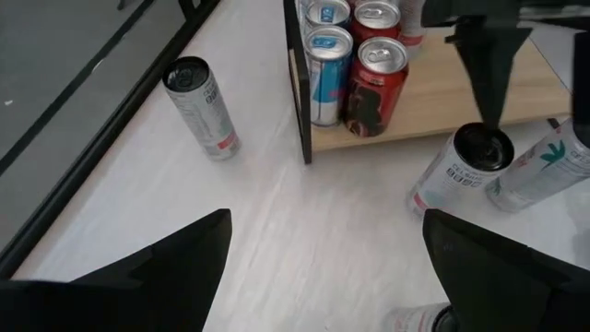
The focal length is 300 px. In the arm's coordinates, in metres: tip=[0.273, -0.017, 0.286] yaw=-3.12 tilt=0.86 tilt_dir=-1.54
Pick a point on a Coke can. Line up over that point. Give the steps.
Coke can: at (375, 19)
Going straight down, the gripper lands at: (308, 300)
Gap right in the image ≈ 0.079 m
Gap up in the image ≈ 0.283 m
Image right, in the arm's axes = (cos(yaw), sin(yaw)) = (cos(-3.12), sin(-3.12)) = (-1.000, -0.022)
Image up, in the arm's axes = (-sin(yaw), cos(yaw)) = (0.022, -1.000)
Move = gap right · image right + gap up · image up = 0.079 · (-1.000, -0.022) + 0.283 · (0.022, -1.000) = (-0.073, -0.285) m
Target = tip + move = (0.273, -0.017) + (-0.073, -0.285) = (0.200, -0.302) m
Distance to move = √((-0.073)² + (-0.285)²) = 0.294 m
Lined up to begin with (within 0.02 m)? 0.294 ≥ 0.02, so no
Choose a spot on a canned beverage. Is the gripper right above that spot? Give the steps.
Canned beverage: at (187, 78)
Going straight down, the gripper lands at: (308, 300)
Gap right in the image ≈ -0.134 m
Gap up in the image ≈ 0.212 m
Image right, in the arm's axes = (cos(yaw), sin(yaw)) = (cos(-3.12), sin(-3.12)) = (-1.000, -0.022)
Image up, in the arm's axes = (-sin(yaw), cos(yaw)) = (0.022, -1.000)
Move = gap right · image right + gap up · image up = -0.134 · (-1.000, -0.022) + 0.212 · (0.022, -1.000) = (0.139, -0.209) m
Target = tip + move = (0.273, -0.017) + (0.139, -0.209) = (0.412, -0.226) m
Distance to move = √(0.139² + (-0.209)²) = 0.251 m
Lined up (within 0.02 m)? 0.251 ≥ 0.02, so no
